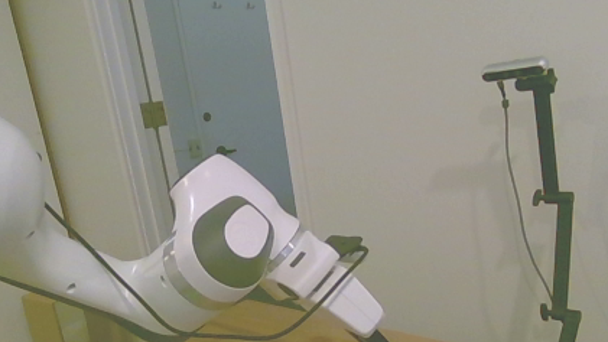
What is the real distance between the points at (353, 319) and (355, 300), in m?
0.020
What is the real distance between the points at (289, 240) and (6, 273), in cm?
27.5
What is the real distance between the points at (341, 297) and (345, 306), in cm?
1.0
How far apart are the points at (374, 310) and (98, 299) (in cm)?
28.0
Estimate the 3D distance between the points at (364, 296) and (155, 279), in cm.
21.5
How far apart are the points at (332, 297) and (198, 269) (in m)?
0.145
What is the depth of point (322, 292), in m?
0.601
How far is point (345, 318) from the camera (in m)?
0.598
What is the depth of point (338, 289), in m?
0.600
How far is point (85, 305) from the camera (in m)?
0.561
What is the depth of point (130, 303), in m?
0.583
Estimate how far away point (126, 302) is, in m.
0.581
